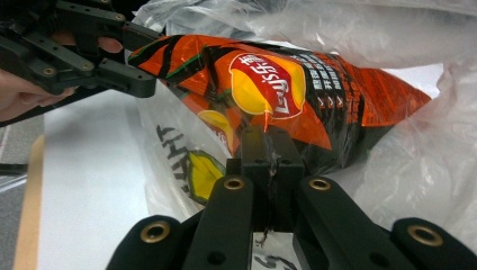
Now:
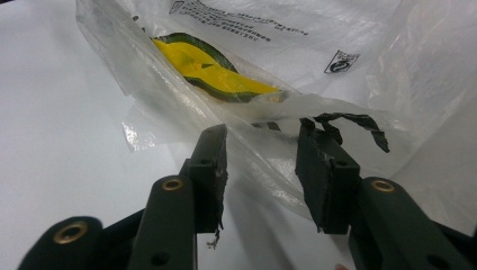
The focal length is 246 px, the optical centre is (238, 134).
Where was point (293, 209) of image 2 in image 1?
out of view
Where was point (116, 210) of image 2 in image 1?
out of view
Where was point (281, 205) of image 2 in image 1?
out of view
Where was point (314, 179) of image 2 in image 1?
on the gripper
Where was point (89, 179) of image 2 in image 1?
out of view
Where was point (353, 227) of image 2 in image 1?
on the gripper
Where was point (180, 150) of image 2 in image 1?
hidden
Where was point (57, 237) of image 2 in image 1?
on the gripper
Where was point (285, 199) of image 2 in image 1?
out of view
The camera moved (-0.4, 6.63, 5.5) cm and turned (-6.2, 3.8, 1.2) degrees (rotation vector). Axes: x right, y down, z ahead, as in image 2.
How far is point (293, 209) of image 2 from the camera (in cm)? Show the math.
Same point in image 1: out of view, so can't triangulate
Depth ≈ 9.4 cm
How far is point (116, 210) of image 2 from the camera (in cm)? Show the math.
Same point in image 1: out of view, so can't triangulate
Depth ≈ 11.9 cm
